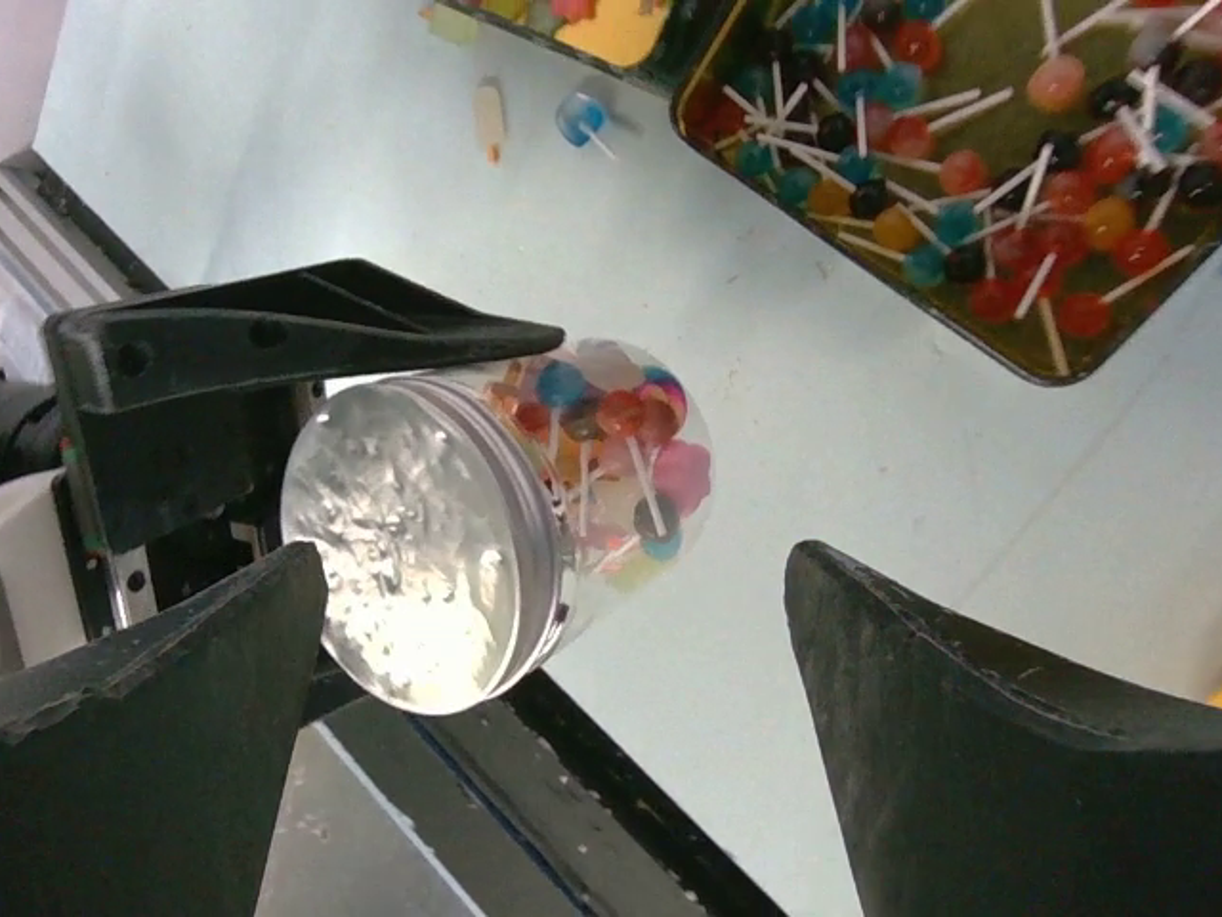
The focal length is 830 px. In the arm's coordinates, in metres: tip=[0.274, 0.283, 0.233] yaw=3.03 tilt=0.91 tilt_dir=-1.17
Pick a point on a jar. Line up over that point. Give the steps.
Jar: at (495, 501)
Going straight down, the gripper lands at: (688, 505)
Offset right in the image ≈ -0.022 m
Offset up in the image ≈ 0.007 m
Image right, in the arm's axes = (cos(yaw), sin(yaw)) = (cos(3.03), sin(3.03)) = (-0.994, 0.111)
Image up, in the arm's axes = (-sin(yaw), cos(yaw)) = (-0.111, -0.994)
Move = offset right · image right + offset up · image up = -0.022 · (-0.994, 0.111) + 0.007 · (-0.111, -0.994) = (0.021, -0.009) m
Target = tip + move = (0.274, 0.283) + (0.021, -0.009) = (0.295, 0.274) m
Length of the move = √(0.021² + (-0.009)²) = 0.023 m
Lined up to begin with (within 0.02 m)? 0.023 ≥ 0.02, so no
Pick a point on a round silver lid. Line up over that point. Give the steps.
Round silver lid: at (398, 505)
Going straight down, the gripper lands at: (688, 505)
Offset right in the image ≈ -0.054 m
Offset up in the image ≈ 0.003 m
Image right, in the arm's axes = (cos(yaw), sin(yaw)) = (cos(3.03), sin(3.03)) = (-0.994, 0.111)
Image up, in the arm's axes = (-sin(yaw), cos(yaw)) = (-0.111, -0.994)
Move = offset right · image right + offset up · image up = -0.054 · (-0.994, 0.111) + 0.003 · (-0.111, -0.994) = (0.053, -0.009) m
Target = tip + move = (0.274, 0.283) + (0.053, -0.009) = (0.327, 0.274) m
Length of the move = √(0.053² + (-0.009)²) = 0.054 m
Lined up to begin with (within 0.02 m)? 0.054 ≥ 0.02, so no
